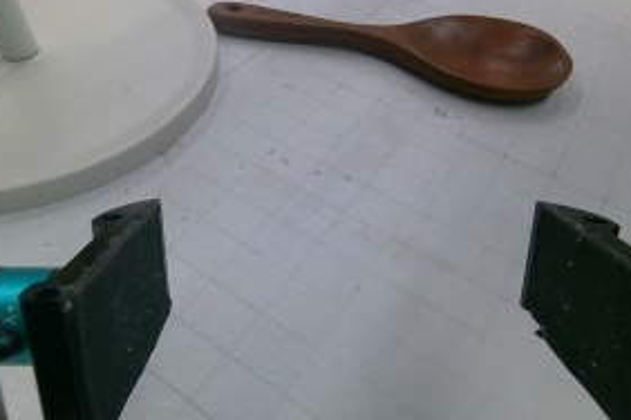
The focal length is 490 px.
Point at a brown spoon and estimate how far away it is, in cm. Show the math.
Position in the image: (417, 43)
Opposite edges: (206, 12), (571, 73)
Span in the image = sqrt((571 - 206)^2 + (73 - 12)^2) = 370 px
Real span ≈ 21.1 cm
Depth = focal length * real span / span in the image = 490 * 21.1 / 370 = 27.9 cm
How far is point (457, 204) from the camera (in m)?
0.217
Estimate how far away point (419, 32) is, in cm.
28.2
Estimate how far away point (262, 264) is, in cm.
19.2
